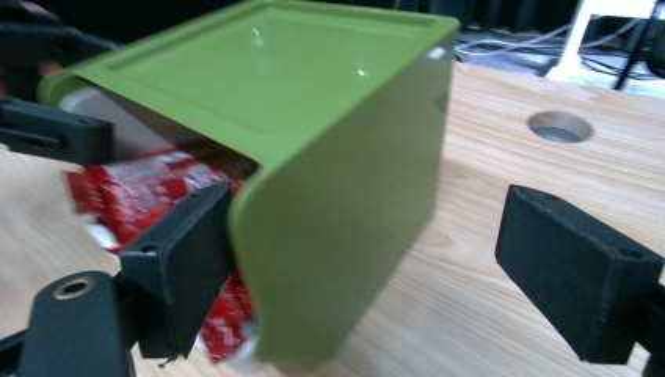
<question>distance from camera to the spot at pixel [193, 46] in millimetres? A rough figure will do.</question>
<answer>Around 176 millimetres.</answer>
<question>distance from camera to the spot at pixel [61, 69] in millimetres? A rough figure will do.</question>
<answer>Roughly 213 millimetres.</answer>
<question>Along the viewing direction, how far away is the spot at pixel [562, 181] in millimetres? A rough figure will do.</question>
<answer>The depth is 247 millimetres.</answer>
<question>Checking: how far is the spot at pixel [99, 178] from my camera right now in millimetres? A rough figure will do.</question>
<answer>Depth: 165 millimetres.</answer>
